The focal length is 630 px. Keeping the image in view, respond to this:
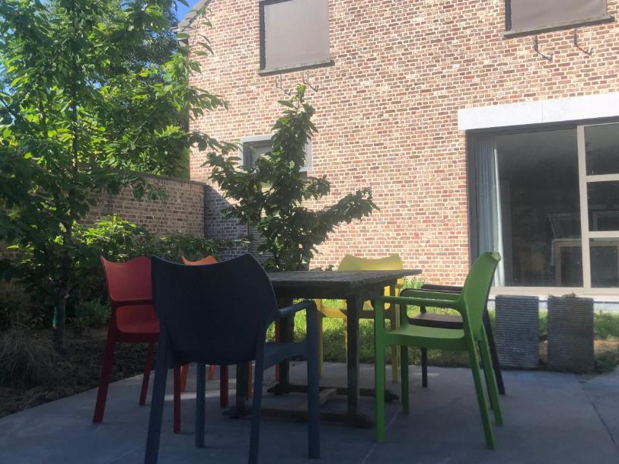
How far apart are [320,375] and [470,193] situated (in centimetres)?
519

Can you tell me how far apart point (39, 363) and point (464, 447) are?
313 centimetres

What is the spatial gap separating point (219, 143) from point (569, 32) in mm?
5737

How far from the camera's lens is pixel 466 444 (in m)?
3.28

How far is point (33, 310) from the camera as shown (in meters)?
7.37

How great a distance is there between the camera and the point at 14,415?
3.96 metres

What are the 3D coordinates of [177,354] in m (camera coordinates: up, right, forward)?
(-0.57, -0.61, 2.97)

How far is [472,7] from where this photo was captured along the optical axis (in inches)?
367

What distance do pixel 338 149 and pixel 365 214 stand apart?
475 cm

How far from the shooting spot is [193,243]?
8.29 metres

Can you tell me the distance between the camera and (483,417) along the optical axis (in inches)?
125

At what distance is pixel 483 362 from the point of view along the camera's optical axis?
3.50m

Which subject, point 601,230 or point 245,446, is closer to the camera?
point 245,446

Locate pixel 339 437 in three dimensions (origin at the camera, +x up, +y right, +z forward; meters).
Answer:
(-1.12, 0.16, 3.47)

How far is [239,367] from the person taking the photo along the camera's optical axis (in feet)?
12.7

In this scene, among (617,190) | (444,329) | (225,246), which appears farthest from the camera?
(617,190)

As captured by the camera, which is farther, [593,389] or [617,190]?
[617,190]

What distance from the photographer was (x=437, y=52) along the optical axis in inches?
375

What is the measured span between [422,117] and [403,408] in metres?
6.42

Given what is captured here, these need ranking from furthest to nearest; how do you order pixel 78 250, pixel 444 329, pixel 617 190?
pixel 617 190 > pixel 78 250 > pixel 444 329

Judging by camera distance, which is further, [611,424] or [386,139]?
[386,139]

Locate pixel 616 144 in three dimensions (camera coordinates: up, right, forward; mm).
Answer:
(1199, 4221, 8673)

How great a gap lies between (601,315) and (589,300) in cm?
259
